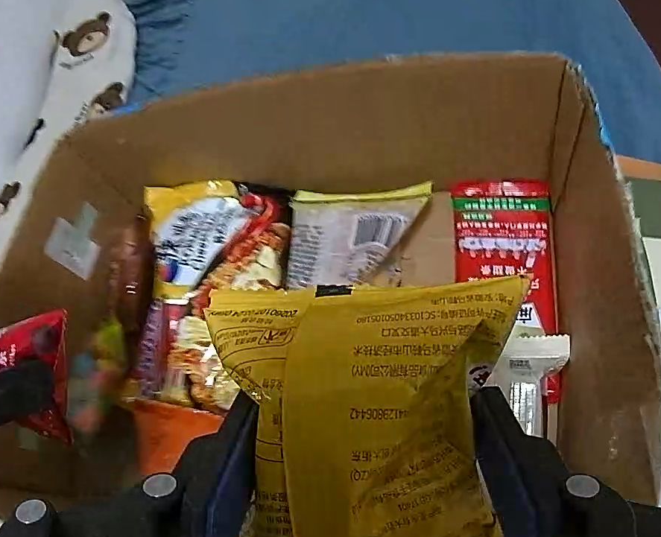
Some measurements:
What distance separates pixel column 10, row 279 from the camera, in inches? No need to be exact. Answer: It's roughly 10 inches from the lens.
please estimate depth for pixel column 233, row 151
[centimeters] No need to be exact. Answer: The camera is 28 centimeters from pixel column 233, row 151.
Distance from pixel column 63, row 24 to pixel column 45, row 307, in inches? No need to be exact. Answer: roughly 52 inches
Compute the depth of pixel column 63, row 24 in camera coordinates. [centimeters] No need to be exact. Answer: It's 112 centimeters away.
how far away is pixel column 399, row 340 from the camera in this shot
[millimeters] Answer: Depth: 105 millimeters.
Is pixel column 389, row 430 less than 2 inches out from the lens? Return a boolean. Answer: false
